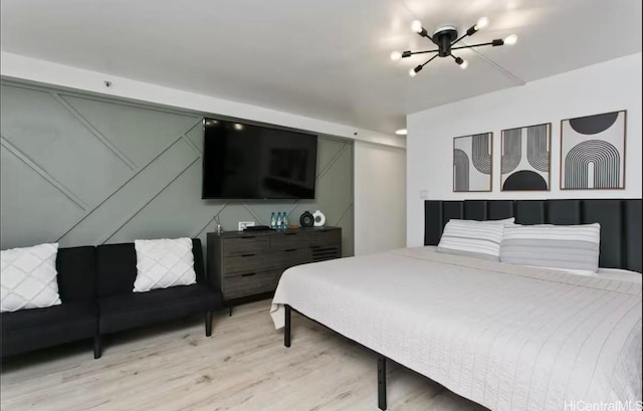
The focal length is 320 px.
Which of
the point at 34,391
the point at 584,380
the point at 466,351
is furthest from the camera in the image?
the point at 34,391

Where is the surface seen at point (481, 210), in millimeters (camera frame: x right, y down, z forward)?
(1651, 52, 3287)

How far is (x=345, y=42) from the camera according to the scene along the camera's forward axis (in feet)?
7.50

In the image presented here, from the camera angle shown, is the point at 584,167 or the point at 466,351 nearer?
the point at 466,351

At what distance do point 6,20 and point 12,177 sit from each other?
1.16m

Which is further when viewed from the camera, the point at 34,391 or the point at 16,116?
the point at 16,116

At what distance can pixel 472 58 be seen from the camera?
8.36ft

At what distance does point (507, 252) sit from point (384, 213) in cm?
285

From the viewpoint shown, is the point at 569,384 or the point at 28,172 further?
the point at 28,172

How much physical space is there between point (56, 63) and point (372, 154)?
12.9 feet

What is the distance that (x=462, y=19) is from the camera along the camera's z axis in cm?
202

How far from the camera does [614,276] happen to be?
4.82ft

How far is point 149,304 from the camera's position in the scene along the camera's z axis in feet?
8.03

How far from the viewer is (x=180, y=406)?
1.79 meters

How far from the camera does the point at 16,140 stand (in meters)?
2.53

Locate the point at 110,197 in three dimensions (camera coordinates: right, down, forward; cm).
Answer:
(-196, -7, 296)

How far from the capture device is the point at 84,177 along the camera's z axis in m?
2.83

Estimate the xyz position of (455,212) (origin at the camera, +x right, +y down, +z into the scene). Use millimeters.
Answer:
(1478, 77, 3516)

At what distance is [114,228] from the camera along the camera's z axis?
2.99 meters

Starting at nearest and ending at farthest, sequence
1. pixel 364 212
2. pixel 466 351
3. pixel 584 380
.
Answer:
pixel 584 380 < pixel 466 351 < pixel 364 212

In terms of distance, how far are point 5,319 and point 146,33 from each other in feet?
6.80

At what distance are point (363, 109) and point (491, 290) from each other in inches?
104

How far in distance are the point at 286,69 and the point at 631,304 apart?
8.74 ft
